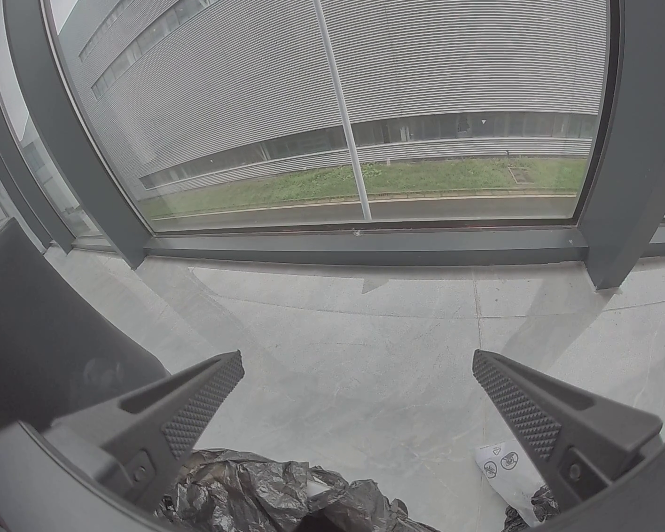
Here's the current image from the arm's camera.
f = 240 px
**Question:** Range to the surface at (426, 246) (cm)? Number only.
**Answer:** 47.5

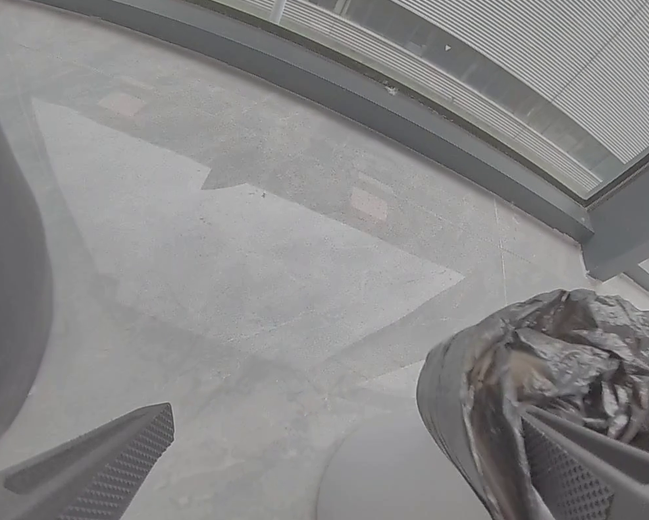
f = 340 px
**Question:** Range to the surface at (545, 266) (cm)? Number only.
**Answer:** 54.1

